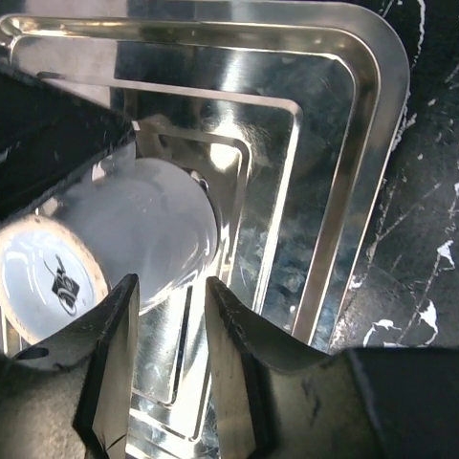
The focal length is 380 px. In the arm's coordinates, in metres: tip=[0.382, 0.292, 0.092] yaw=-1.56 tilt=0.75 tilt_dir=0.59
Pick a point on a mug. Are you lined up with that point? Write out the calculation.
Mug: at (141, 220)
Going straight down, the gripper lands at: (234, 236)
Error right in the image ≈ -0.020 m
Error up in the image ≈ 0.021 m
Image right, in the arm's axes = (cos(yaw), sin(yaw)) = (cos(-1.56), sin(-1.56)) = (0.011, -1.000)
Image up, in the arm's axes = (-sin(yaw), cos(yaw)) = (1.000, 0.011)
Move = error right × image right + error up × image up = -0.020 × (0.011, -1.000) + 0.021 × (1.000, 0.011) = (0.021, 0.020) m
Goal = tip + move = (0.382, 0.292) + (0.021, 0.020) = (0.403, 0.312) m
Distance to move = √(0.021² + 0.020²) = 0.029 m
Lined up (within 0.02 m)? 0.029 ≥ 0.02, so no
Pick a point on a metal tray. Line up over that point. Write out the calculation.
Metal tray: at (274, 99)
Going straight down, the gripper lands at: (234, 236)
Error right in the image ≈ 0.020 m
Error up in the image ≈ 0.073 m
Image right, in the arm's axes = (cos(yaw), sin(yaw)) = (cos(-1.56), sin(-1.56)) = (0.011, -1.000)
Image up, in the arm's axes = (-sin(yaw), cos(yaw)) = (1.000, 0.011)
Move = error right × image right + error up × image up = 0.020 × (0.011, -1.000) + 0.073 × (1.000, 0.011) = (0.073, -0.019) m
Goal = tip + move = (0.382, 0.292) + (0.073, -0.019) = (0.455, 0.273) m
Distance to move = √(0.073² + (-0.019)²) = 0.075 m
Lined up before the move (within 0.02 m)? 0.075 ≥ 0.02, so no
